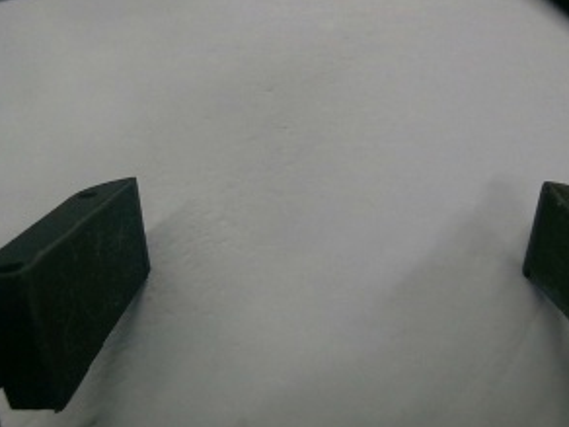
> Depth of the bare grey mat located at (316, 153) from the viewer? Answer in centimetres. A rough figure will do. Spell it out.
eleven centimetres
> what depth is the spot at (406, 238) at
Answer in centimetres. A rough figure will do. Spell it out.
ten centimetres
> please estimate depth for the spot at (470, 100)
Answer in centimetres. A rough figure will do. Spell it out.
twelve centimetres
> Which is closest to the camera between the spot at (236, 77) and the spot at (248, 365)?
the spot at (248, 365)
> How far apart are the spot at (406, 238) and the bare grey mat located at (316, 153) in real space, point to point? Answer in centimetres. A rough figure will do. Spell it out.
three centimetres
